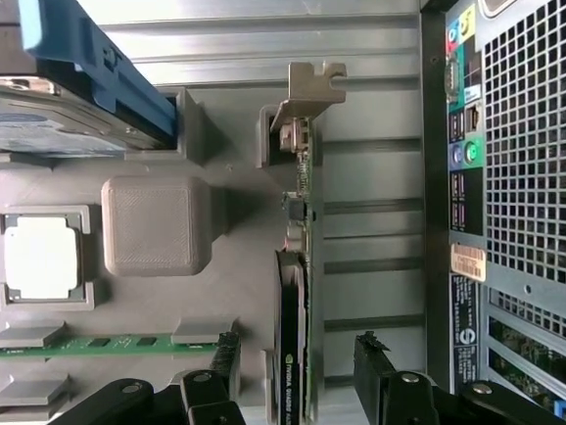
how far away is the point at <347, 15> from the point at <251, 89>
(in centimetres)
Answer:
About 7.8 centimetres apart.
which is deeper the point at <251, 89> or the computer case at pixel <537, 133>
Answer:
Probably the point at <251, 89>.
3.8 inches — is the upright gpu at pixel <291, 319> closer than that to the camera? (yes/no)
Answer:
no
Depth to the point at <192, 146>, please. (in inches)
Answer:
Its depth is about 8.6 inches.
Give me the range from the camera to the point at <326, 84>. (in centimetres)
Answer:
The depth is 12.8 centimetres.
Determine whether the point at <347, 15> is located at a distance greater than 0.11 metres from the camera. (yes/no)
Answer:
yes
